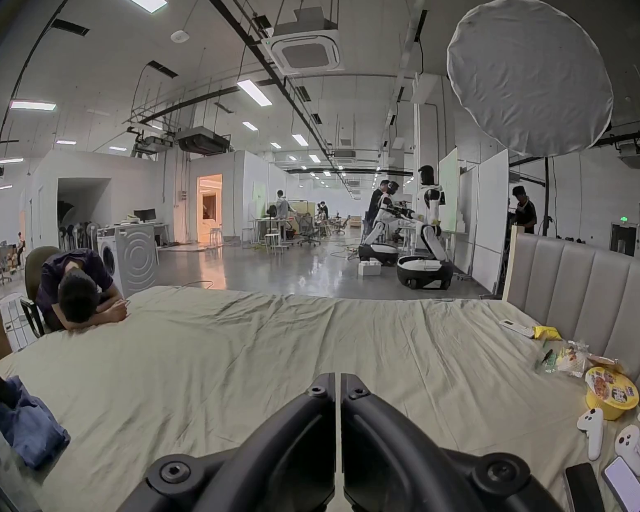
Q: Compared to the spot at pixel (543, 280), how much farther from the lens is the spot at pixel (473, 225)?
A: The spot at pixel (473, 225) is farther by 241.9 centimetres.
Q: If you measured from the camera, how much farther would the spot at pixel (505, 122) be than the spot at pixel (184, 445)?
A: Close to 52.1 centimetres.
Q: Roughly how far is the spot at pixel (486, 451) from the spot at pixel (356, 225) in the actual scene?
A: Around 684.3 centimetres.
Q: Under 2000 centimetres from the camera, the spot at pixel (356, 225)? (Y/N)
A: Y.
